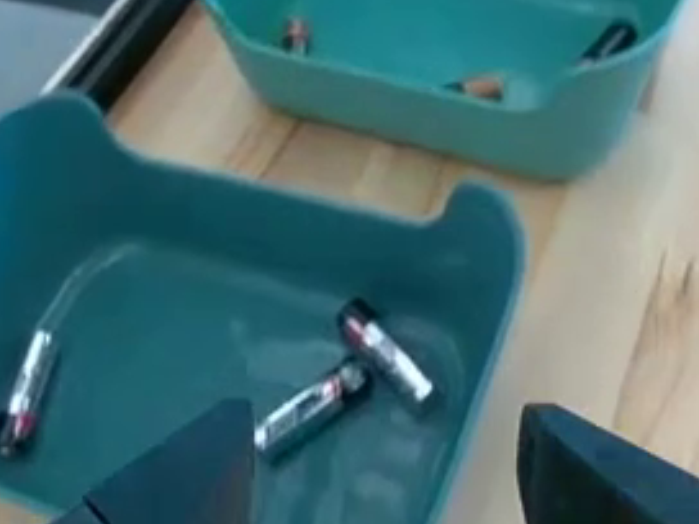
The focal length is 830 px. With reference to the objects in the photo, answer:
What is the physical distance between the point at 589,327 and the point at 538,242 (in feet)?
0.142

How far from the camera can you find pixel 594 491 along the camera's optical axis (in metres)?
0.082

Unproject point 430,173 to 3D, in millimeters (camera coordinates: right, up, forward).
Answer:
(35, 38, 370)

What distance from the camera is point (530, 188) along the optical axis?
14.16 inches

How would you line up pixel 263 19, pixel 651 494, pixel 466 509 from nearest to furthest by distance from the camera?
pixel 651 494
pixel 466 509
pixel 263 19

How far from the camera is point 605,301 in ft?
1.064

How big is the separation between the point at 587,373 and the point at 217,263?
0.501 feet

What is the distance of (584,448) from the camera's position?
0.290 feet

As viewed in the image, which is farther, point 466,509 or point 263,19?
point 263,19

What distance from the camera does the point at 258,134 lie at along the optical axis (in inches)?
15.56

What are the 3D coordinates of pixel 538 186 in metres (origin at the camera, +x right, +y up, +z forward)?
(0.080, 0.032, 0.360)

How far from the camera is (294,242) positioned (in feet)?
1.055

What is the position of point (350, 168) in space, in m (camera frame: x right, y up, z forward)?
(0.000, 0.042, 0.377)

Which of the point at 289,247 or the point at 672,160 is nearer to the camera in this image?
the point at 289,247

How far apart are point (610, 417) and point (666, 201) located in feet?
0.337

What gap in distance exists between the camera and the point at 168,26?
44.2 centimetres

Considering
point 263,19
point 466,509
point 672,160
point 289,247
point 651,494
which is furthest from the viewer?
point 263,19

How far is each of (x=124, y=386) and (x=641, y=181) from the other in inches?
9.01

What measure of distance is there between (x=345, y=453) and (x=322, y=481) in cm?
1.3

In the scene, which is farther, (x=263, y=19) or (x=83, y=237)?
(x=263, y=19)

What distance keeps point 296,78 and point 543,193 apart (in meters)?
0.116

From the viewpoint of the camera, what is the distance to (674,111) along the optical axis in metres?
0.377

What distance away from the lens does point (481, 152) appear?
13.89 inches
